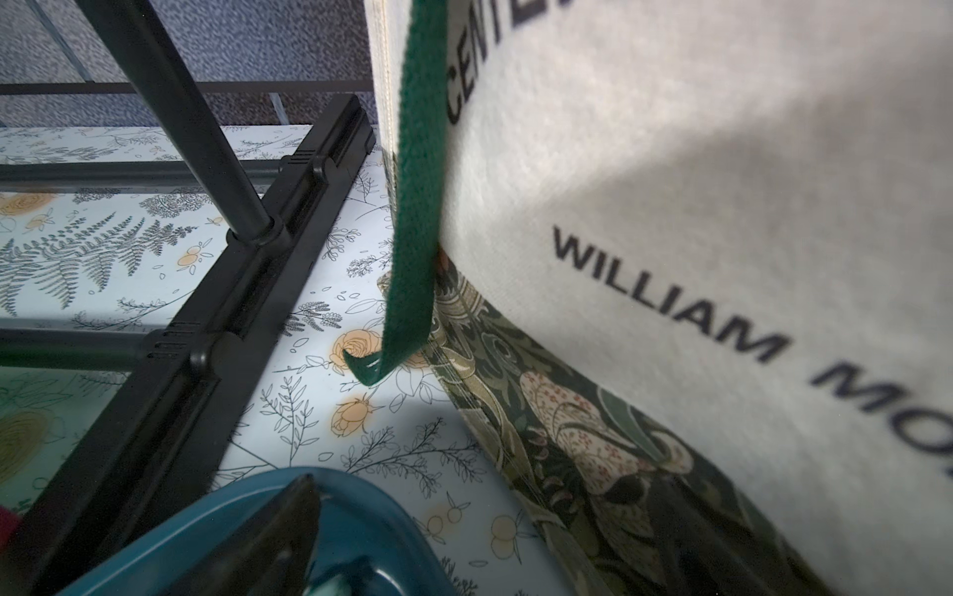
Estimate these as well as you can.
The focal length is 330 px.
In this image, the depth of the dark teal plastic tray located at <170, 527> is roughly nine centimetres.
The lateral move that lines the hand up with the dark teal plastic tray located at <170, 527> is nine centimetres left.
